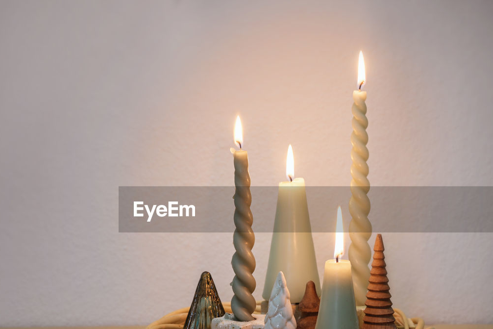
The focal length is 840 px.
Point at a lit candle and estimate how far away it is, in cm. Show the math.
Pixel: (359, 192)
Edges: (359, 53), (359, 304)
Apparent size = 304 - 53 = 251 px
Actual size ~ 29.8 cm
Depth = focal length * actual size / apparent size = 840 * 29.8 / 251 = 99.7 cm
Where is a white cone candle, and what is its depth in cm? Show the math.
Pixel: (291, 239)
Edges: (290, 146), (291, 302)
Apparent size = sqrt((291 - 290)**2 + (302 - 146)**2) = 156 px
Actual size ~ 18.1 cm
Depth = focal length * actual size / apparent size = 840 * 18.1 / 156 = 97.5 cm
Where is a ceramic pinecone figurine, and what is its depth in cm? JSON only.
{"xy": [280, 321], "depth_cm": 87.7}
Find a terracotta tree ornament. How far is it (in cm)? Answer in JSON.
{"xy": [378, 305], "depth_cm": 92.8}
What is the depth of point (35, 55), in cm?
120.1
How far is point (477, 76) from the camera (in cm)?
119.1
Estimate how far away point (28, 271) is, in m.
1.22
